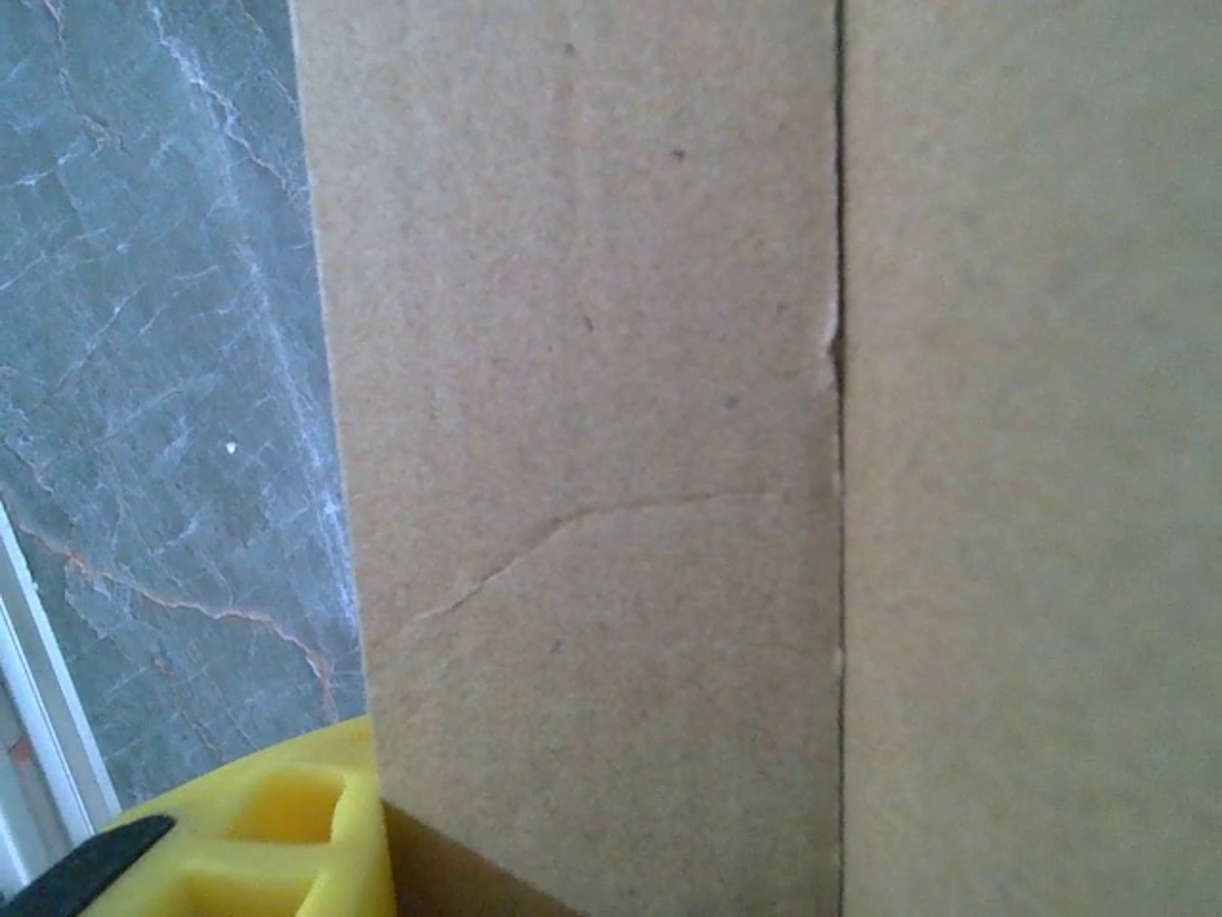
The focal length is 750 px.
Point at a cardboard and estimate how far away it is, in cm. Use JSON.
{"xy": [575, 199], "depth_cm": 5.2}
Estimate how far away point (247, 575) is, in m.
0.230
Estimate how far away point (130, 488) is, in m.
0.228
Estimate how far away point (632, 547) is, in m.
0.057
